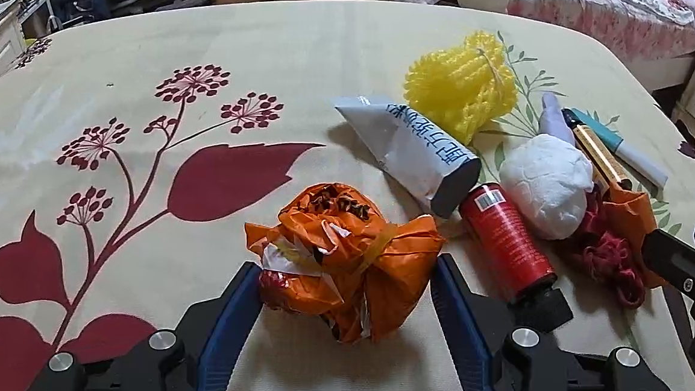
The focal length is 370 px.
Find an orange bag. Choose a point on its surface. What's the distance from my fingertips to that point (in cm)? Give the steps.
Where the fingertips would meet: pixel (342, 271), depth ≈ 13.1 cm
Orange bag: pixel (339, 263), depth ≈ 10.3 cm
Ahead = object depth - fingertip depth = 10.3 - 13.1 = -2.8 cm
Right of the fingertips ≈ -0.1 cm
Down from the fingertips ≈ -1.0 cm
Straight-line distance = √(ahead² + right² + down²) = √((-2.8)² + (-0.1)² + (-1.0)²) = 3.0 cm
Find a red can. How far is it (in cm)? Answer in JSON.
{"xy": [493, 220], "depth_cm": 14.4}
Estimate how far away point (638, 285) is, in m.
0.122
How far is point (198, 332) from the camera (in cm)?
7.7
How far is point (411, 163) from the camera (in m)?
0.169
